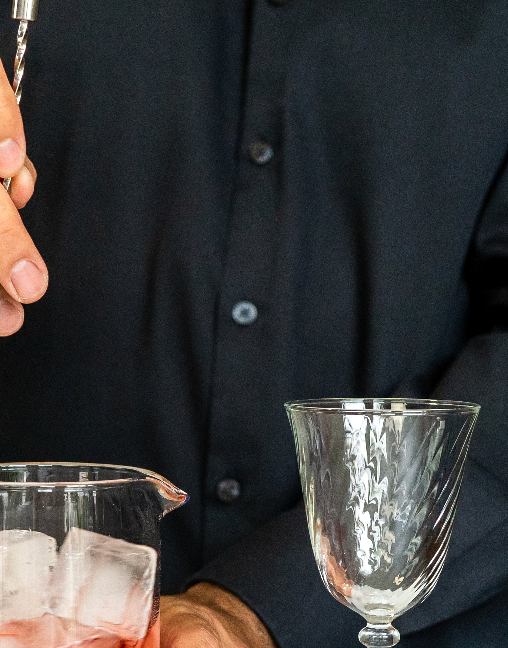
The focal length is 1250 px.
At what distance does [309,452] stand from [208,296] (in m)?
0.51

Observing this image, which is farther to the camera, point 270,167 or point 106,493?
point 270,167

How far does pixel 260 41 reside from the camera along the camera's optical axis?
118 cm

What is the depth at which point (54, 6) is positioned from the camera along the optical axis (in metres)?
1.23

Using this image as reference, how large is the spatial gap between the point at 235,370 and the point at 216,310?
59 mm

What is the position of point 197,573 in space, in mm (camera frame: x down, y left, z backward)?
(188, 42, -935)

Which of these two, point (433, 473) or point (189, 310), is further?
point (189, 310)

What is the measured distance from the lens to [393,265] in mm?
1168

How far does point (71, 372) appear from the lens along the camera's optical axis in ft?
4.04

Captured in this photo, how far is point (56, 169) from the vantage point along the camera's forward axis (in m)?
1.24

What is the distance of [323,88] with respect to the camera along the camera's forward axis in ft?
3.85

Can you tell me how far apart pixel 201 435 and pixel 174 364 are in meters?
0.07

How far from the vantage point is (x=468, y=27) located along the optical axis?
3.81 ft

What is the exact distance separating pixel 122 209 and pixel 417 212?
0.28 metres

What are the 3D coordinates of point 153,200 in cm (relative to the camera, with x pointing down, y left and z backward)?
(-12, 10, -122)

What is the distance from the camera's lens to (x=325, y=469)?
680 millimetres

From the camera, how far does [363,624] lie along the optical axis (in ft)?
3.08

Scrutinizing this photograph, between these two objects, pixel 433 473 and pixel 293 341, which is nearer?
pixel 433 473

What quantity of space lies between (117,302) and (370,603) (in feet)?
1.93

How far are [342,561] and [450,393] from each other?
386 mm

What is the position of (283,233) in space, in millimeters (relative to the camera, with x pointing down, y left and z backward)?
(-83, -27, -1172)
